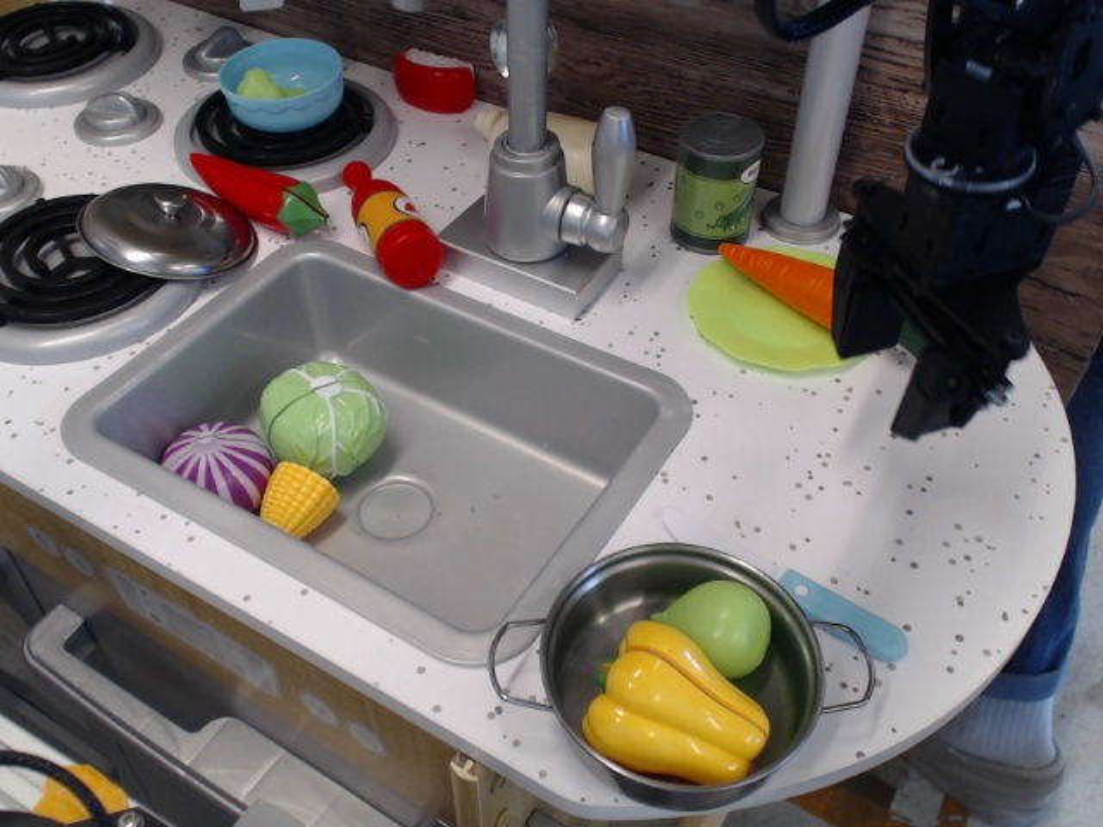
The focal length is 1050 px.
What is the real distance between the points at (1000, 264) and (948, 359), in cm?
3.9
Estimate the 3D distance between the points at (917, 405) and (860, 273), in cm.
5.7
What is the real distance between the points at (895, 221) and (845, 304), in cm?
4.1
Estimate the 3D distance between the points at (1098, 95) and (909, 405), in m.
0.12
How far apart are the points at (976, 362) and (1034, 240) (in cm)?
4.6
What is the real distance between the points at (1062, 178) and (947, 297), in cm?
5.1
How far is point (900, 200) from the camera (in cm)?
39.7
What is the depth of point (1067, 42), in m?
0.29
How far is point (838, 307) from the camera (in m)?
0.42
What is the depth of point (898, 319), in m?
0.43
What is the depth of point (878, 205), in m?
0.40
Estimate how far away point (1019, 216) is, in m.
0.35
